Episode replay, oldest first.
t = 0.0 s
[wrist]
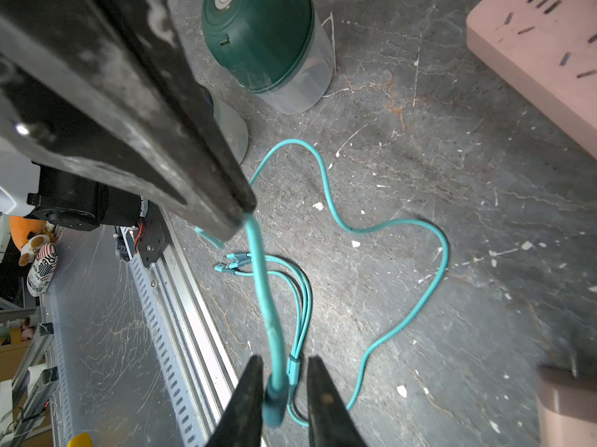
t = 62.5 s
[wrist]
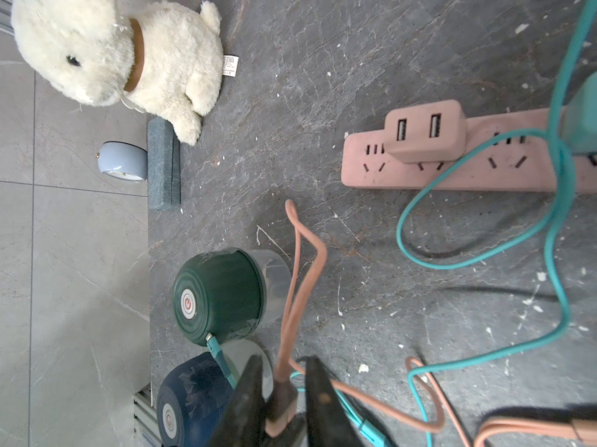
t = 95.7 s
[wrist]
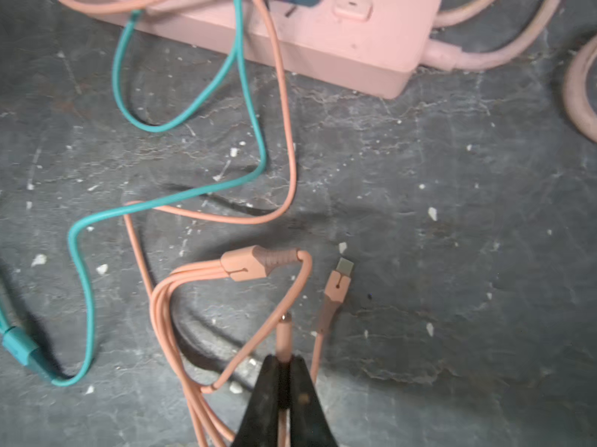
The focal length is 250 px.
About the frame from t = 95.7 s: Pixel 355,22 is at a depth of 12.1 centimeters.
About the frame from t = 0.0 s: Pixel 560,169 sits 16.7 centimeters from the camera.
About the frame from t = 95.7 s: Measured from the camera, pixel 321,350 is 14.0 centimeters away.
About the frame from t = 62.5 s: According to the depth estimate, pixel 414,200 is 19.8 centimeters from the camera.
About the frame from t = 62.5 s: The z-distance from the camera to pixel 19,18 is 24.1 centimeters.
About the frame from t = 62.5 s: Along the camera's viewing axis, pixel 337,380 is 7.9 centimeters out.
